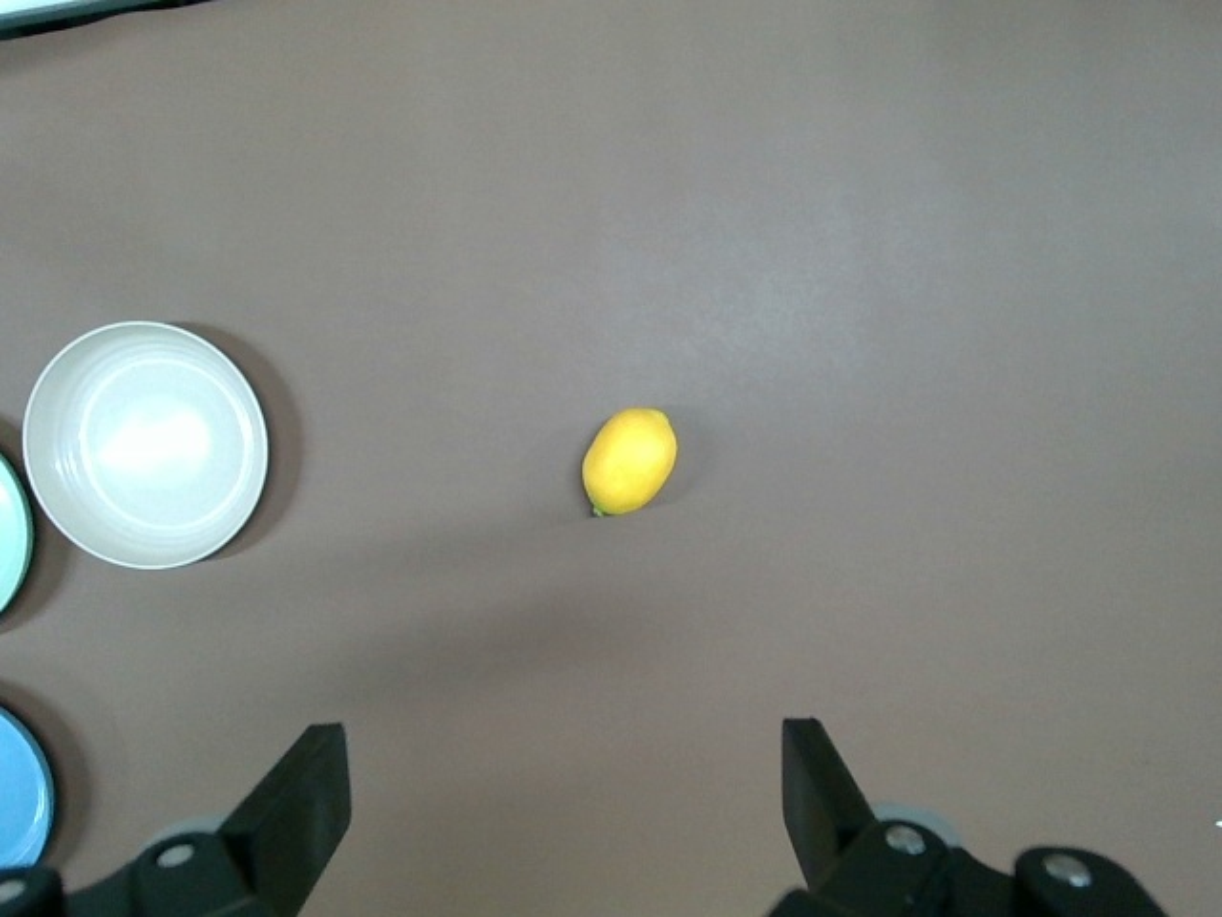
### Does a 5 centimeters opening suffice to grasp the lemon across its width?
no

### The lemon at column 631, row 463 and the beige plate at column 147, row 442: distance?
39.7 centimeters

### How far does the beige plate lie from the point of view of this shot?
59.8 centimeters

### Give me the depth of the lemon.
54.2 centimeters

